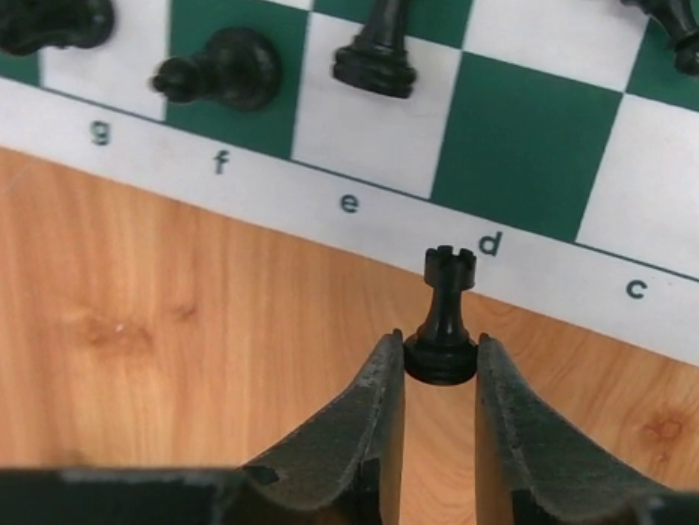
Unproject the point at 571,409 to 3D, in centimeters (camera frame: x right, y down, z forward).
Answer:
(6.0, 4.0, 16.8)

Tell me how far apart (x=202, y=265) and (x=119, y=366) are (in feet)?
0.174

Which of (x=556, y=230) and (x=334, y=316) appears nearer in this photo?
(x=556, y=230)

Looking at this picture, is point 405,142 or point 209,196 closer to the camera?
point 405,142

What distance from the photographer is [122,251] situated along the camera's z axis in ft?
0.669

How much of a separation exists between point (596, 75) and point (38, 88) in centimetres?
14.8

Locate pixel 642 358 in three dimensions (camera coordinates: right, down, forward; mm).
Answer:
(74, 24, 155)

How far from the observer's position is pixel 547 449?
0.081m

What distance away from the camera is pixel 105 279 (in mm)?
210

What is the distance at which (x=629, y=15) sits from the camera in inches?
5.05

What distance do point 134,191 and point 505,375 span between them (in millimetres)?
126

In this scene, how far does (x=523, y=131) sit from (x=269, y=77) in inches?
2.41

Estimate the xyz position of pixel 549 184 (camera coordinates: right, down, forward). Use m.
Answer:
(0.047, -0.018, 0.147)

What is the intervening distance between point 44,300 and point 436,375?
5.76 inches

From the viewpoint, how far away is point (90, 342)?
8.76 inches

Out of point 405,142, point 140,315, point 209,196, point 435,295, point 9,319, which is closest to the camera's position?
point 435,295

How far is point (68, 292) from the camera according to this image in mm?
218

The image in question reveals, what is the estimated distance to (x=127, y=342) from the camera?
0.712ft

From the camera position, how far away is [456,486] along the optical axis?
0.192 m

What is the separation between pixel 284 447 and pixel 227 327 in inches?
4.59

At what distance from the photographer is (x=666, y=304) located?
0.147m

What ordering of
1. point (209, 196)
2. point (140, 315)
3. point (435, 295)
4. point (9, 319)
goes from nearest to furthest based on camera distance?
point (435, 295)
point (209, 196)
point (140, 315)
point (9, 319)

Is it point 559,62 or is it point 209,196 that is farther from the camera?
point 209,196
